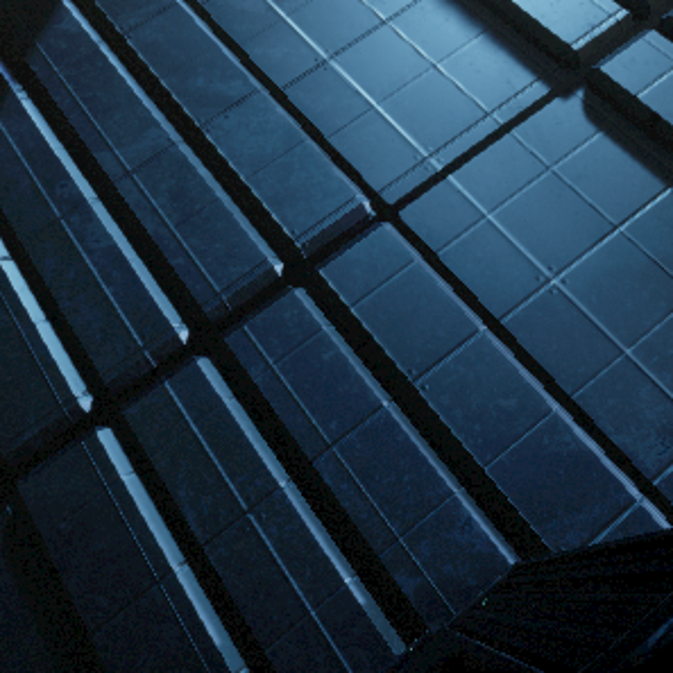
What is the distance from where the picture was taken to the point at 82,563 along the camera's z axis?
537 cm

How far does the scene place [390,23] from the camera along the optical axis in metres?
6.96

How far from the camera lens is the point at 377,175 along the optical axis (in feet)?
21.1

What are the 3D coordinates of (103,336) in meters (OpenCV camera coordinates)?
(-1.92, -0.03, 5.86)

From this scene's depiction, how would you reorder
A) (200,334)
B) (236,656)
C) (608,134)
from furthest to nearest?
(608,134)
(200,334)
(236,656)

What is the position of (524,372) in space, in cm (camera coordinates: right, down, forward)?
(137, 21, 570)

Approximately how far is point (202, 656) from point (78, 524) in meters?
1.25

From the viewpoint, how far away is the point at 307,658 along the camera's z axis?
203 inches

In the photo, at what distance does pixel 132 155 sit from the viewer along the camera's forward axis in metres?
6.37

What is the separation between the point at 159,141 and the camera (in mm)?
6405

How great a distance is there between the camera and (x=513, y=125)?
22.2 ft

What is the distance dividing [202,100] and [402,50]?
2038 mm

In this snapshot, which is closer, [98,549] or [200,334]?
[98,549]

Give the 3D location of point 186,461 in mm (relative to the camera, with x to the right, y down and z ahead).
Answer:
(-1131, 874, 5552)

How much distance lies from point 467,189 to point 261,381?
2474mm

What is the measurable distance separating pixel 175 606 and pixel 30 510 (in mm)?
1283

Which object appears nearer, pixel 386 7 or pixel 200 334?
pixel 200 334

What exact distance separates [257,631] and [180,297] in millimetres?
2560

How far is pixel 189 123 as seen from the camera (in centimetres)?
650

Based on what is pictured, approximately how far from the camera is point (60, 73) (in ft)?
22.0

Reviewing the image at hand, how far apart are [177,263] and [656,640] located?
488cm

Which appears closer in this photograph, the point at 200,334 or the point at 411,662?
the point at 411,662

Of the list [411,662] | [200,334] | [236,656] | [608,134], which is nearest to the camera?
[411,662]
